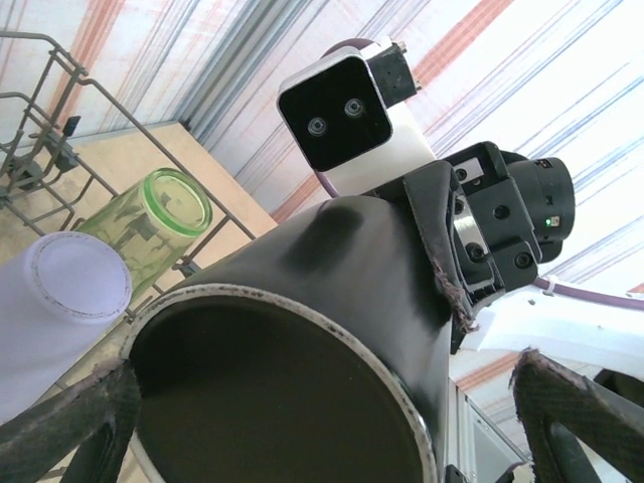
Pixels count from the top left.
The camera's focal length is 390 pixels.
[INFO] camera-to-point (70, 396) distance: 7.3 cm
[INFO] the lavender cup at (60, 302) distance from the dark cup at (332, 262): 18.0 cm
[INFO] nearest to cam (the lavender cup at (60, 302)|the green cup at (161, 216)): The lavender cup
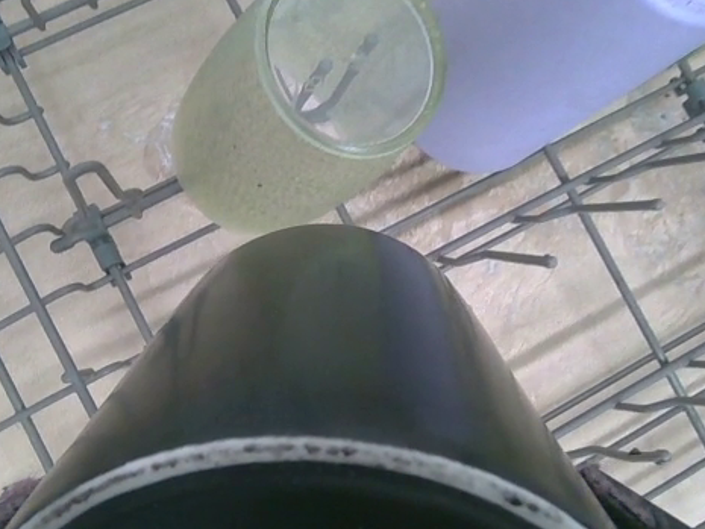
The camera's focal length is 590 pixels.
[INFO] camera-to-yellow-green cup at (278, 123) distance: 16.3 cm
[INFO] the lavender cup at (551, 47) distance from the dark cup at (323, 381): 17.4 cm
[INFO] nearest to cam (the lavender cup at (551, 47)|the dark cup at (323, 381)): The dark cup
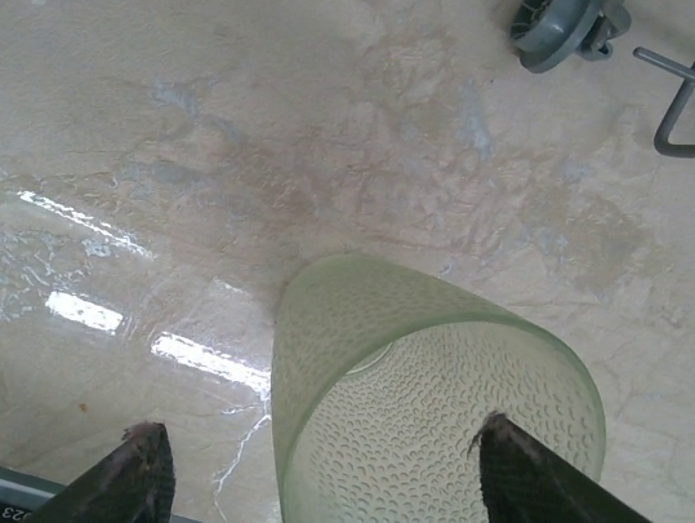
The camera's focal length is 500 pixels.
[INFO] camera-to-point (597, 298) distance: 24.8 cm
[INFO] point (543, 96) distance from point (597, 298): 10.0 cm
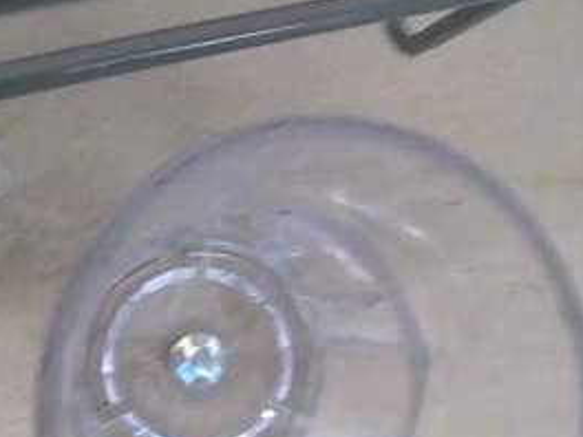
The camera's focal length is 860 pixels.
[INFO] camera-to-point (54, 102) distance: 20.0 cm
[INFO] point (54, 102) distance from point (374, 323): 9.6 cm
